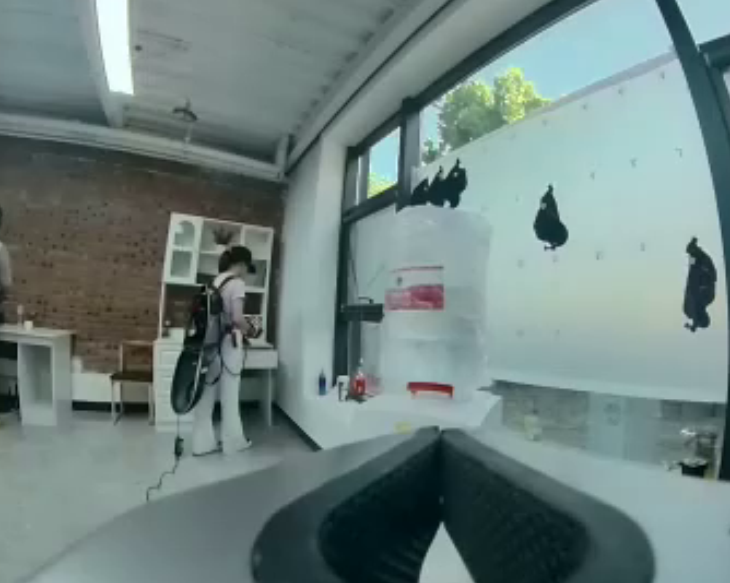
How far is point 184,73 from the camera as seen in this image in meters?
2.36

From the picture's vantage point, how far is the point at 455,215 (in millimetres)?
741

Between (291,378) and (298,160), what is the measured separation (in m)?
2.31

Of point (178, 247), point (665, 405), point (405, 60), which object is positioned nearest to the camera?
point (665, 405)

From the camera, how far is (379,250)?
2.39 meters

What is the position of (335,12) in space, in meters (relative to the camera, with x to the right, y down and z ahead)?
(-0.270, -1.776, 1.726)

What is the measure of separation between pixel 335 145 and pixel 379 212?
1001mm

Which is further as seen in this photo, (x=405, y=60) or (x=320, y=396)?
(x=320, y=396)

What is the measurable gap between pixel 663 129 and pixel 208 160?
3785mm

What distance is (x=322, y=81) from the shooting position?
2.47 m

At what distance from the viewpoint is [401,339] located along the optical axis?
2.443ft

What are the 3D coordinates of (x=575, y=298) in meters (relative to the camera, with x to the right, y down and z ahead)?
(0.796, 0.038, 1.092)

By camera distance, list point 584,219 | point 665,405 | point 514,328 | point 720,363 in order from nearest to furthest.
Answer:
point 720,363 → point 665,405 → point 584,219 → point 514,328

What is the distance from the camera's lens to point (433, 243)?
0.73m

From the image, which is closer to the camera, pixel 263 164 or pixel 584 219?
pixel 584 219

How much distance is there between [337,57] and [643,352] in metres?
2.64

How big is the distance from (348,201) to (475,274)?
7.720 feet

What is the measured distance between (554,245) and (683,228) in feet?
1.67

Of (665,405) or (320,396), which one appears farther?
(320,396)

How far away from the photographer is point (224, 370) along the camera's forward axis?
7.820ft

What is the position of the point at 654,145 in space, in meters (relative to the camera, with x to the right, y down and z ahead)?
(0.990, -0.507, 0.799)

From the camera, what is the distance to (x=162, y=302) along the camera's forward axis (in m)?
3.20

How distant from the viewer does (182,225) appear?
3171 mm
